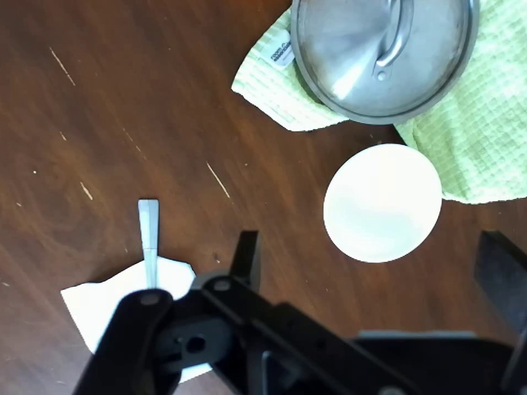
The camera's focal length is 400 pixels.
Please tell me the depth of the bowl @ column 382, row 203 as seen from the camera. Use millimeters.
470 millimeters
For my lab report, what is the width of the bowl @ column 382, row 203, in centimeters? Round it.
14 centimeters
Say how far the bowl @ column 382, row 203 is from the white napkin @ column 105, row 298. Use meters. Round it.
0.33 meters
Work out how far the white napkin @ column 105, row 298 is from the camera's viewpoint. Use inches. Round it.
17 inches
